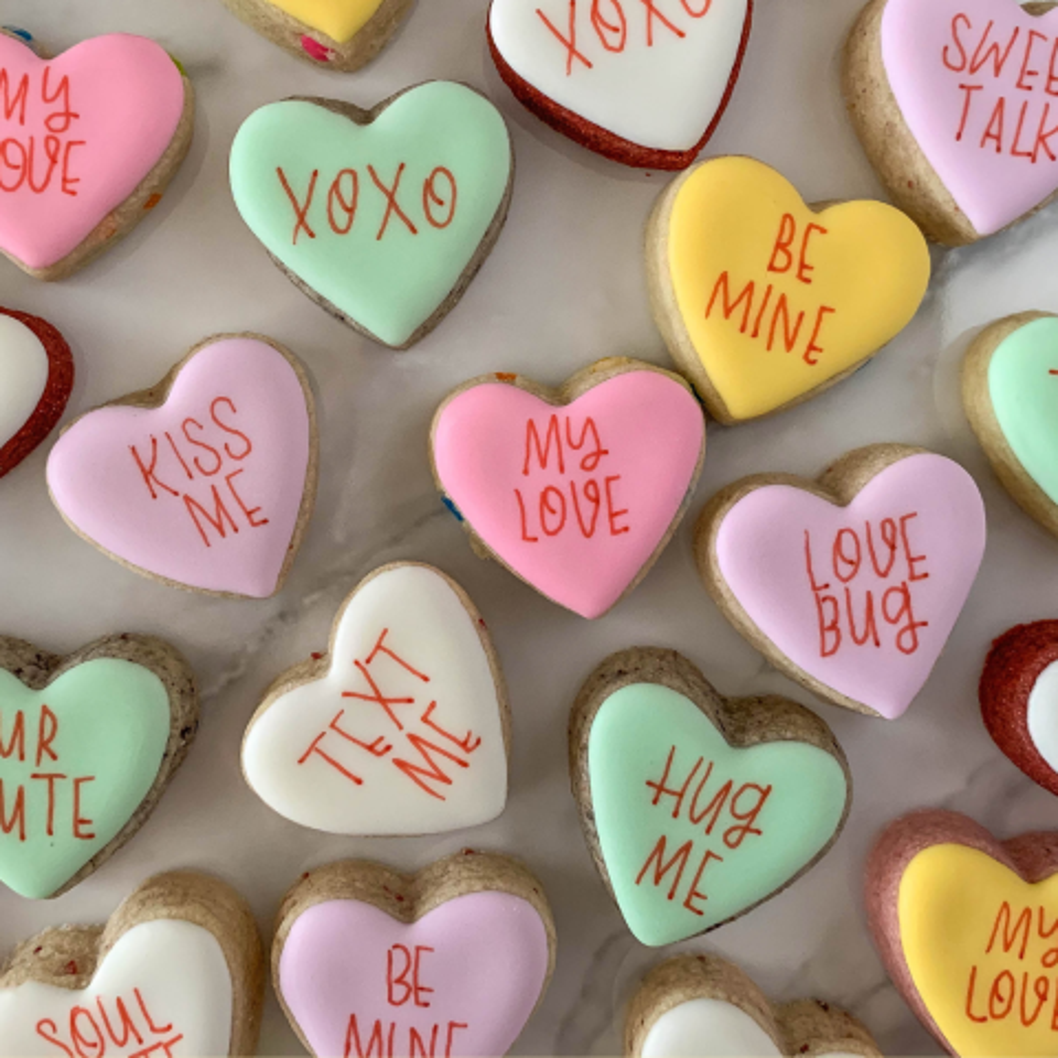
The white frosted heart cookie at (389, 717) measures five centimetres across.
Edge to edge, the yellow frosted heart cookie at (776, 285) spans five centimetres.
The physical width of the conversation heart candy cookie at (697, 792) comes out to five centimetres.
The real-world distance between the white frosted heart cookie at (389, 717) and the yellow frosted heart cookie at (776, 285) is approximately ten centimetres.
